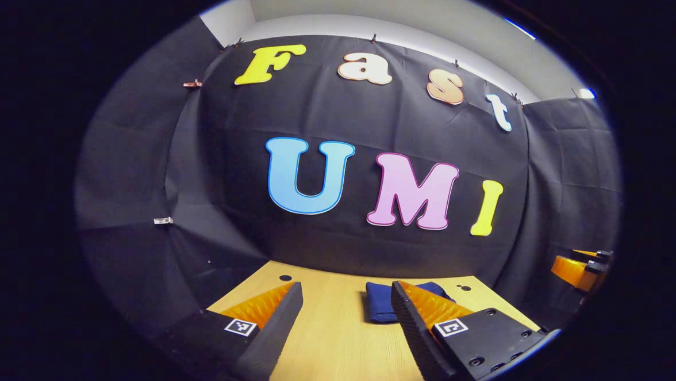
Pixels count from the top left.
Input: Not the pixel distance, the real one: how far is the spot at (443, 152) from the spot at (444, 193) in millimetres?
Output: 201
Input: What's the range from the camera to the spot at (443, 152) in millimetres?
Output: 683
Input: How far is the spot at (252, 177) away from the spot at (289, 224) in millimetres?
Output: 284
